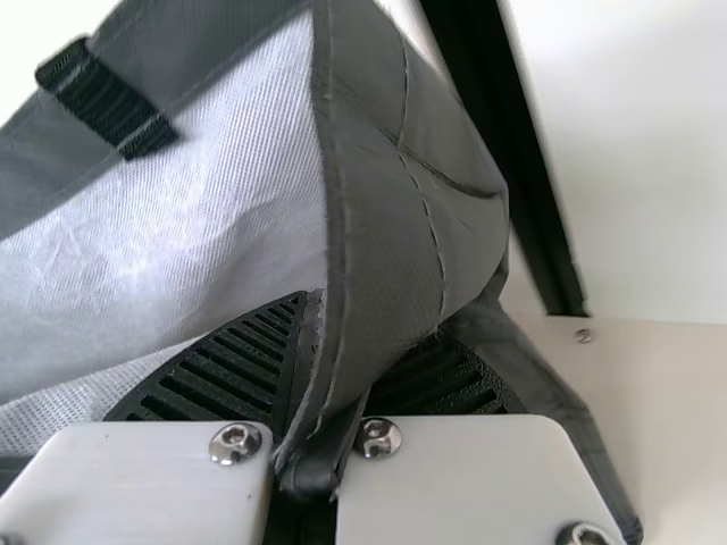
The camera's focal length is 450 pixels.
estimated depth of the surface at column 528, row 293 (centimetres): 40.8
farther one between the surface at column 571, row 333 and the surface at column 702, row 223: surface at column 571, row 333
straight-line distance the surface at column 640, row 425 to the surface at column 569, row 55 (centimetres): 28.3
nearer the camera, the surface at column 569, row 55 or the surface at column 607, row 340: surface at column 569, row 55
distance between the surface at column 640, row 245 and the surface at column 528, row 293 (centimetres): 11.4
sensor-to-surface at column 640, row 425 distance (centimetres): 34.3
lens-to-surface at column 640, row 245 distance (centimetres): 30.9
